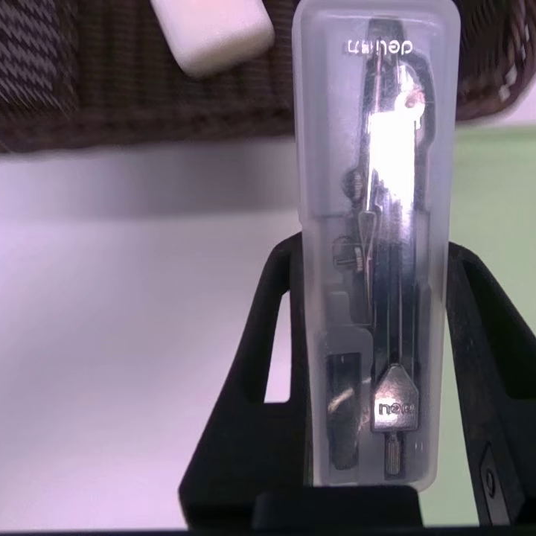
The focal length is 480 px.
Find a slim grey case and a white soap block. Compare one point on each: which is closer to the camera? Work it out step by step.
Slim grey case: at (377, 245), depth ≈ 13.8 cm
White soap block: at (211, 30), depth ≈ 27.3 cm
Depths: 13.8 < 27.3
Closer to the camera: slim grey case
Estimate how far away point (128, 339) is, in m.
0.30
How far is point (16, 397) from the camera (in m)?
0.30
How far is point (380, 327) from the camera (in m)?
0.14
